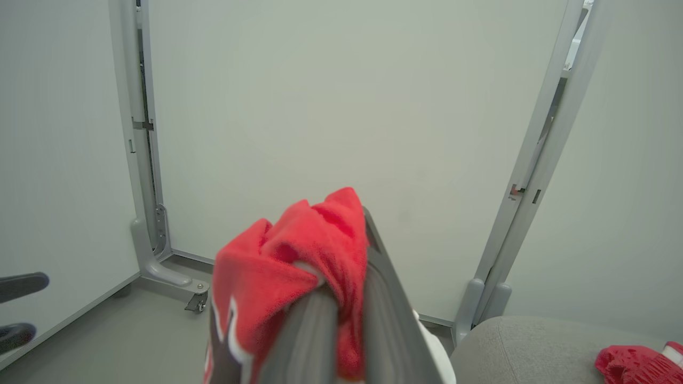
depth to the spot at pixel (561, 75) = 50.5 centimeters.
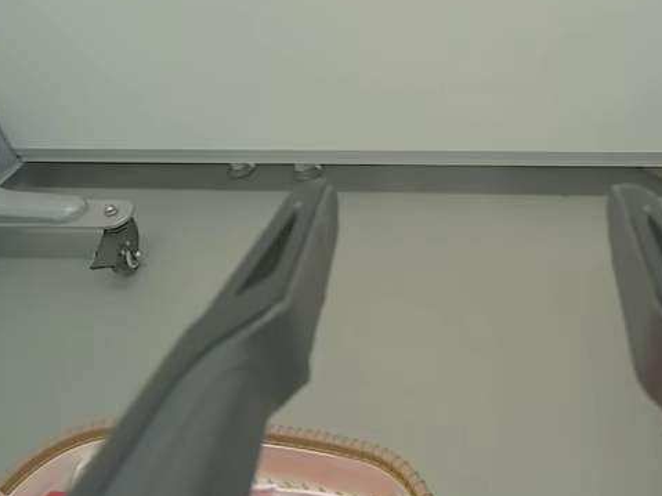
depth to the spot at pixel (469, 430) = 63.0 centimeters.
